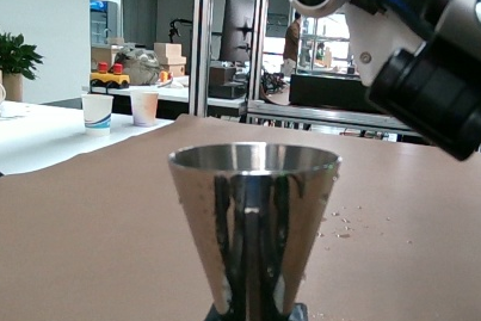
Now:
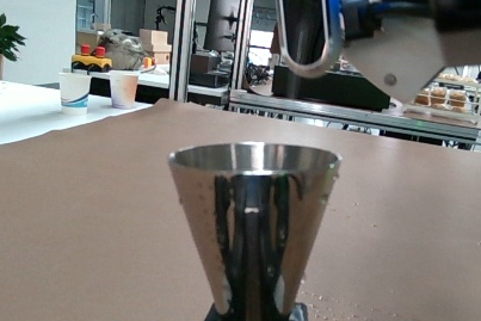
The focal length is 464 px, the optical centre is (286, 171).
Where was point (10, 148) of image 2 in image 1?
[39, 175]
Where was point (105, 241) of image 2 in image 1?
[143, 272]
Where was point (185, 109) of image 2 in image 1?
[206, 124]
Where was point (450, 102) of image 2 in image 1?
hidden
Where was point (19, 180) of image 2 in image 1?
[52, 210]
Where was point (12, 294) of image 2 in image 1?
out of view
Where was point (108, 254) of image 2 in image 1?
[147, 287]
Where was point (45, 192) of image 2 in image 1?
[79, 221]
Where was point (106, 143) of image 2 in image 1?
[133, 165]
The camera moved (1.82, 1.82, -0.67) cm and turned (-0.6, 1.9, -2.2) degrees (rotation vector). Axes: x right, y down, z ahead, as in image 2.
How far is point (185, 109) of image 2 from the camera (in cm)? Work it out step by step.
Match in image 1: (206, 124)
Lens distortion: small
Corrected for the turn = (206, 124) rotated by (0.6, -1.9, 2.2) degrees = (192, 115)
Parallax in x = 192 - 185 = 7 px, too small to triangulate
Depth ≈ 121.5 cm
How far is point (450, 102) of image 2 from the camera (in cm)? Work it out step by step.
Match in image 1: hidden, so can't triangulate
Depth ≈ 207.0 cm
